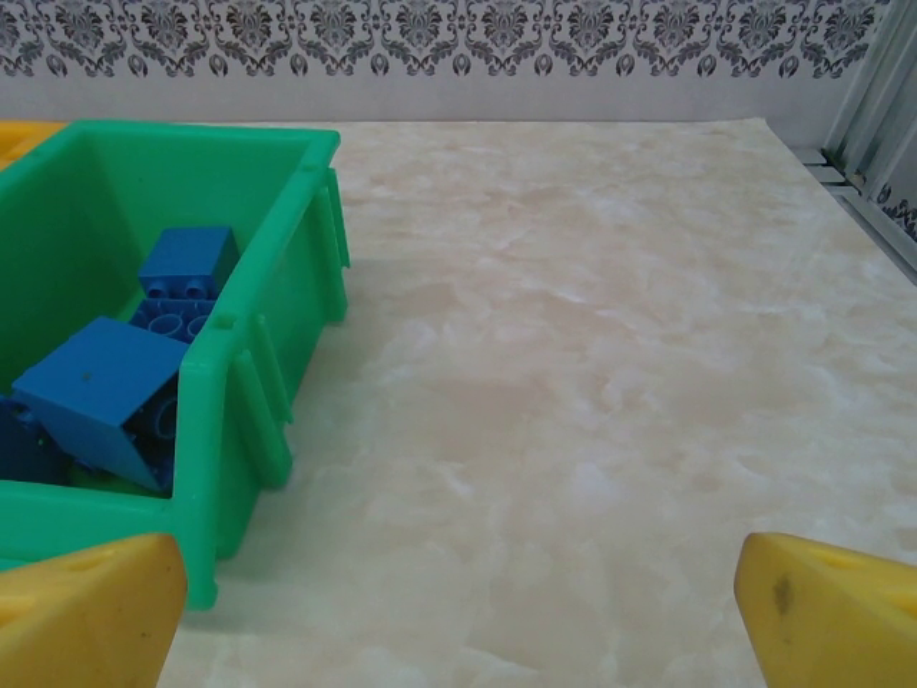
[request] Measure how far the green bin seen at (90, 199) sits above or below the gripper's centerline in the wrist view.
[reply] Roughly 25 mm up.
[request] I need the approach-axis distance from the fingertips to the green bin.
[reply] The green bin: 181 mm.
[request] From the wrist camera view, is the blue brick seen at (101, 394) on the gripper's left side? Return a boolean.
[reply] True
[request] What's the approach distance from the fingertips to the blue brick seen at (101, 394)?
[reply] Roughly 61 mm.
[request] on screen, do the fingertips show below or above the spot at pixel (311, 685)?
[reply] The fingertips appear above the spot at pixel (311, 685) in the shot.
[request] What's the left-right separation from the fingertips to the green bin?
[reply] 161 mm left or so.
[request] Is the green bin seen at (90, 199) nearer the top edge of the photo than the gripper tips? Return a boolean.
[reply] True.
